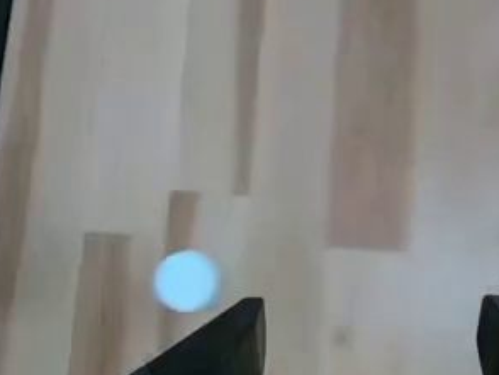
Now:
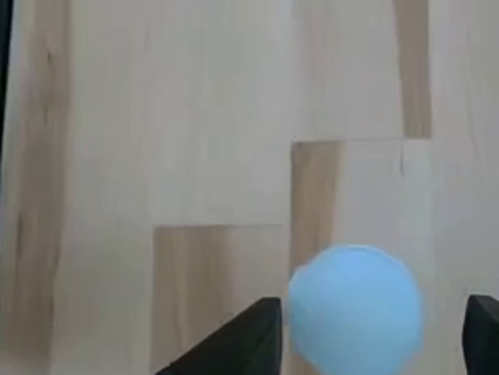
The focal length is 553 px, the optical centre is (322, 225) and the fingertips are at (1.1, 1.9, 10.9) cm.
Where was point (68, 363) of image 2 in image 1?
[20, 320]
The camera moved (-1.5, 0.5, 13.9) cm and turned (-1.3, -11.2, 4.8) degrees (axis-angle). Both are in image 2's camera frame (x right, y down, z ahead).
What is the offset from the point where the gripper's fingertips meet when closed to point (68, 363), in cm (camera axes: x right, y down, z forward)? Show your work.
In image 1: (20, 320)
Lens distortion: small
With the camera's turn undone = (20, 320) rotated by (1.3, 11.2, -4.8) degrees = (156, 319)
Parallax in x = 156 − 68 = 88 px
Pixels from centre = 156 − 322 = -166 px
Depth = (focal length × move right − pixels from centre × move ahead) / parallax = (553 × (-1.5) − (-166) × 13.9) / 88 = (-829.5 − (-2307.4)) / 88 = 1477.9 / 88 = 16.8 cm
Right of the camera = (x − centre x) × depth / focal length = (68 − 322) × 16.8 / 553 = -7.7 cm
Down from the camera = (y − centre y) × depth / focal length = (363 − 225) × 16.8 / 553 = 4.2 cm
Offset = (right, down, depth) − fingertips = (-7.7, 4.2, 16.8) − (1.1, 1.9, 10.9) = (-8.8, 2.3, 5.9) cm
Would closing now pinch that exact spot? no
